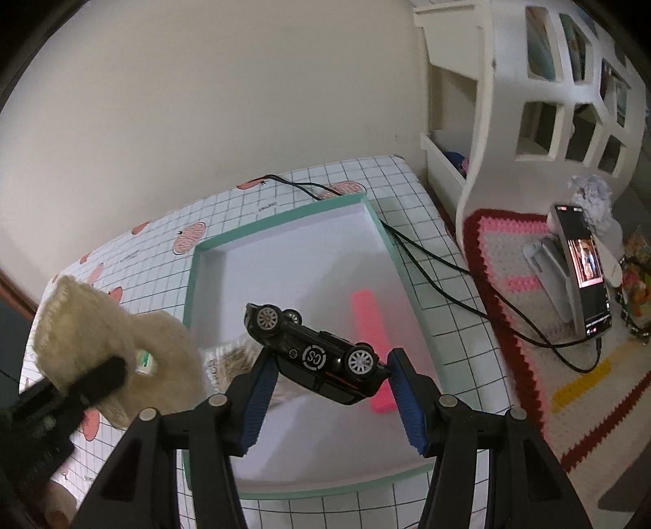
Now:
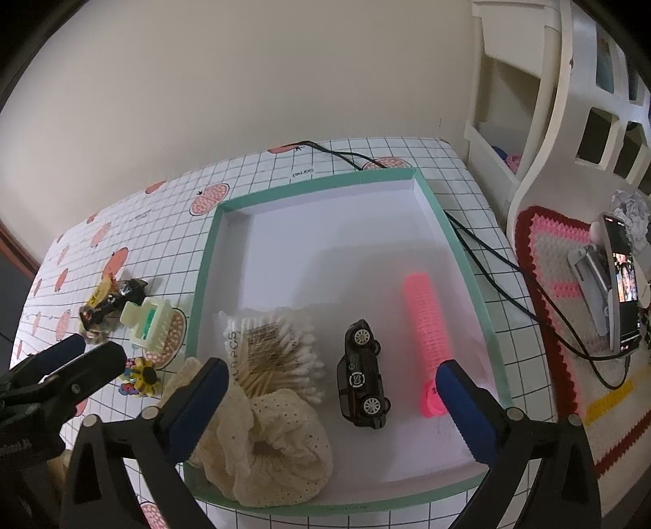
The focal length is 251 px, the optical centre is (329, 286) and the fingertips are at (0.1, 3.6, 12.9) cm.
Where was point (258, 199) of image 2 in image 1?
[230, 237]
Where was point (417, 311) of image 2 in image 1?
[362, 324]
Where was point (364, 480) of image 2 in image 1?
[331, 470]
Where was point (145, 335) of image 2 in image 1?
[145, 363]
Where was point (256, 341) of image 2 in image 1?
[230, 362]
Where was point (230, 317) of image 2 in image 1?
[209, 349]
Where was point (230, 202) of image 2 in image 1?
[206, 242]
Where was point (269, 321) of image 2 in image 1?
[237, 344]
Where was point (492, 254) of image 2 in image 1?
[439, 261]
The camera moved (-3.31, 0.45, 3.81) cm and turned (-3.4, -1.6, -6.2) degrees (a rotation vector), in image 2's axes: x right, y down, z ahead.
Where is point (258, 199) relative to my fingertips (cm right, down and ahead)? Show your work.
Match in image 1: (230, 237)
Lens distortion: too large to triangulate
Depth by eye ≈ 26.1 cm
Right of the camera ≈ -7.9 cm
Down from the camera ≈ -9.8 cm
Offset = (right, down, depth) - fingertips = (-7.9, -9.8, 26.1) - (0.1, 3.6, 12.9) = (-8.0, -13.4, 13.2) cm
Is that point where the fingertips would close? no
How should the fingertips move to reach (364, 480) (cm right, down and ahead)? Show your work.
Match in image 1: (331, 470)
Lens distortion: too large to triangulate
Depth by eye ≈ 13.4 cm
Right of the camera ≈ 2.4 cm
Down from the camera ≈ 13.4 cm
Offset = (right, down, depth) - fingertips = (2.4, 13.4, 13.4) - (0.1, 3.6, 12.9) = (2.3, 9.8, 0.5) cm
Is that point where the fingertips would close? no
